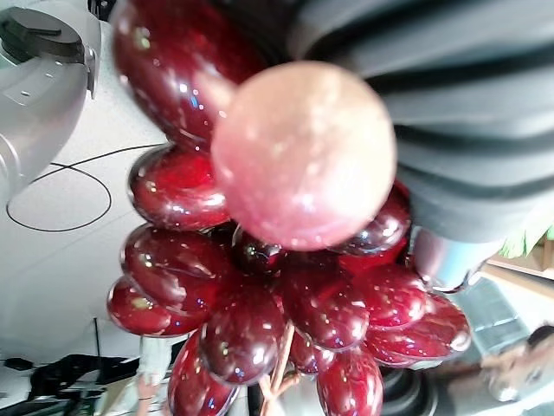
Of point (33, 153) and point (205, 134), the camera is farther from point (33, 153).
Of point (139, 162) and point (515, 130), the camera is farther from point (139, 162).
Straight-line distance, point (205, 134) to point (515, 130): 3 inches.
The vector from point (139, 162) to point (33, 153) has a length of 10 inches.
